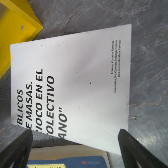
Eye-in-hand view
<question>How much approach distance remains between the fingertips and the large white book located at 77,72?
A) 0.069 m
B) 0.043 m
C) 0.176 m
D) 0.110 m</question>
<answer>A</answer>
